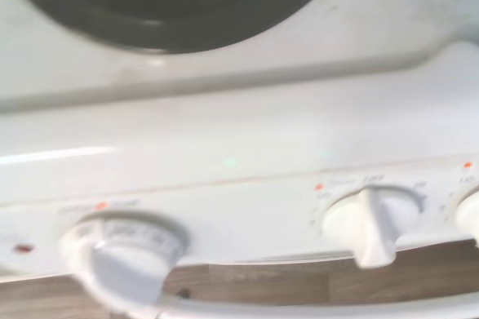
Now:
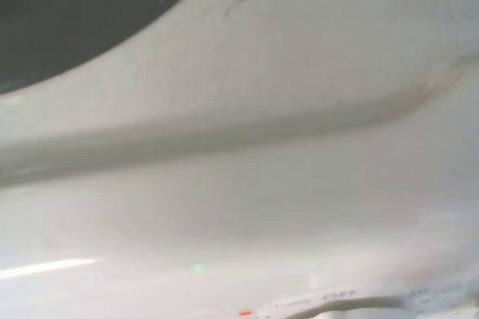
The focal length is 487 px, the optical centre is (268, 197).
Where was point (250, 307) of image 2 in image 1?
[323, 180]
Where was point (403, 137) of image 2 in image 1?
[413, 78]
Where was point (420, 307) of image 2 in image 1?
[421, 203]
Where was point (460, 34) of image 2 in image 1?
[445, 31]
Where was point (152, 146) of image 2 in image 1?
[282, 81]
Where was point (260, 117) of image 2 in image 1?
[339, 69]
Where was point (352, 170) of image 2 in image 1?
[386, 93]
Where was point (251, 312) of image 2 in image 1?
[323, 185]
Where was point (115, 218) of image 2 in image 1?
[268, 110]
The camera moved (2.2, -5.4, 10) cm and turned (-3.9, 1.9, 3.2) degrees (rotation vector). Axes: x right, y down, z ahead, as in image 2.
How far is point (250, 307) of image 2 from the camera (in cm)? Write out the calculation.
Match in image 1: (323, 180)
Lens distortion: small
With the camera's turn undone = (323, 180) rotated by (3.9, -1.9, -3.2) degrees = (305, 144)
Disparity in y = 144 - 307 = -163 px
Pixels from centre = 144 - 197 = -53 px
Depth = (focal length · move down - pixels from centre · move ahead) / disparity = (487 · (-5.4) - (-53) · 10) / (-163) = (-2629.8 - (-530)) / (-163) = -2099.8 / (-163) = 12.9 cm
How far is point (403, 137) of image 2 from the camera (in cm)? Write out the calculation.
Match in image 1: (413, 78)
Lens distortion: small
With the camera's turn undone = (413, 78) rotated by (3.9, -1.9, -3.2) degrees = (390, 36)
Disparity in y = 36 - 137 = -101 px
Pixels from centre = 36 - 197 = -161 px
Depth = (focal length · move down - pixels from centre · move ahead) / disparity = (487 · (-5.4) - (-161) · 10) / (-101) = (-2629.8 - (-1610)) / (-101) = -1019.8 / (-101) = 10.1 cm
